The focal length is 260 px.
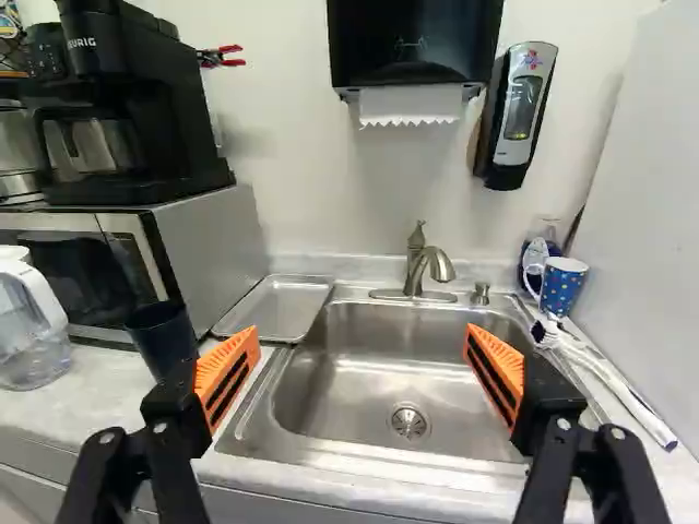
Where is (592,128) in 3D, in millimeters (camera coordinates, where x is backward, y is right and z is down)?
(-617, 569, -359)

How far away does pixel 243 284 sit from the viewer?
0.745 metres

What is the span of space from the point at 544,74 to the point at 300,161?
24.13 inches

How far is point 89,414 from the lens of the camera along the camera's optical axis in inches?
17.87

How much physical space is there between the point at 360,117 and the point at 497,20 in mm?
273

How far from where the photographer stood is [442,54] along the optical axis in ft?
1.453

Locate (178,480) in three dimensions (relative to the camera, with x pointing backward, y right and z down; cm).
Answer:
(-8.6, -6.1, 6.9)

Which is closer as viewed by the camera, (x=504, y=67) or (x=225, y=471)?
(x=225, y=471)

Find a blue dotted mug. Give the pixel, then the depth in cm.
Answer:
(559,286), 64.5 cm

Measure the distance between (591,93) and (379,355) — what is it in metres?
0.856

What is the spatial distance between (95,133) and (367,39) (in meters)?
0.564

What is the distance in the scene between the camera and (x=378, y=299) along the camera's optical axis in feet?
2.537

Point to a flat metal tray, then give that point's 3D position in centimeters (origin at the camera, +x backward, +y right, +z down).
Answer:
(279, 307), at (-74.8, -22.9, 9.2)

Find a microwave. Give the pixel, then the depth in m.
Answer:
(143, 263), 0.471 m

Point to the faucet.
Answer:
(425, 263)

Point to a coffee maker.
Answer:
[137,109]

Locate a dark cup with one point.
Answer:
(165, 337)

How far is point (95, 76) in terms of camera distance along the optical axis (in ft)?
1.332

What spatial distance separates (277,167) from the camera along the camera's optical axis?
786 millimetres

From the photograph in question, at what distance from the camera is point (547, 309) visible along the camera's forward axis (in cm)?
68.1

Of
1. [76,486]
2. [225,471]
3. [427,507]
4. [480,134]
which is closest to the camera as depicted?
[76,486]

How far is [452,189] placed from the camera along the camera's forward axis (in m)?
0.745

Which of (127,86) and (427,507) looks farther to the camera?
(127,86)
